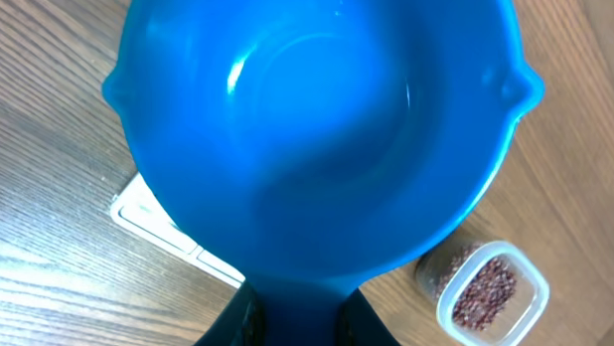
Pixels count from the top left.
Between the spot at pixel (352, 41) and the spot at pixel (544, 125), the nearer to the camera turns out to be the spot at pixel (352, 41).
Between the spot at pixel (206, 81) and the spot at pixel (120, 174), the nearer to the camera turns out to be the spot at pixel (206, 81).
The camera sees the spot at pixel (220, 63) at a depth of 98 millimetres.
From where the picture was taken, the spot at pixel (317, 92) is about 110 millimetres away.
